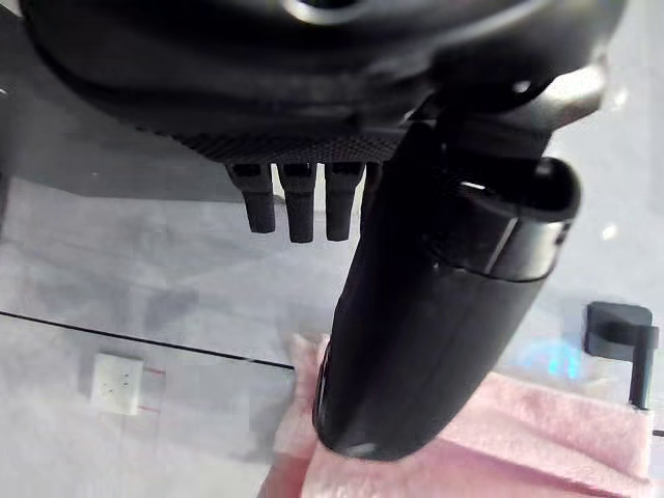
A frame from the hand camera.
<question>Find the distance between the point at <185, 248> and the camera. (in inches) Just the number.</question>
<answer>20.3</answer>
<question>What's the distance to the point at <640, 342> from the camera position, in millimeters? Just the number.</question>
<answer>321</answer>
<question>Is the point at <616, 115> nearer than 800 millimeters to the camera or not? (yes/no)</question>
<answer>yes</answer>
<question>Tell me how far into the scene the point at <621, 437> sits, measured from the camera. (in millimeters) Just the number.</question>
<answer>289</answer>
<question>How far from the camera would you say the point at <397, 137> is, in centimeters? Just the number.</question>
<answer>6.7</answer>
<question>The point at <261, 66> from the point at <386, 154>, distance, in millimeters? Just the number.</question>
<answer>44</answer>
